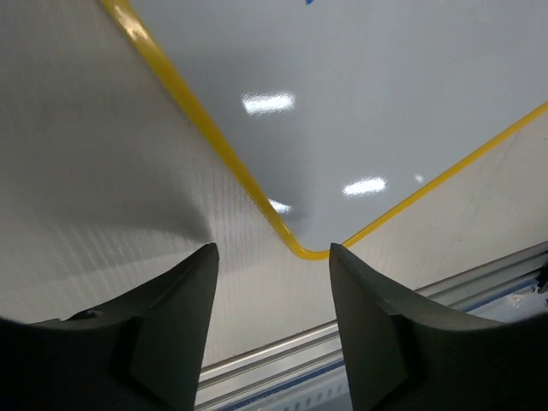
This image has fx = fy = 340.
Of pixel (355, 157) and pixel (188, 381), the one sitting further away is pixel (355, 157).
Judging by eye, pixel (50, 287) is 14 cm from the camera.
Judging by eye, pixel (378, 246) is 21 cm from the camera.
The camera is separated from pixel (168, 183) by 13 cm.
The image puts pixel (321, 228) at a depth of 18 cm.
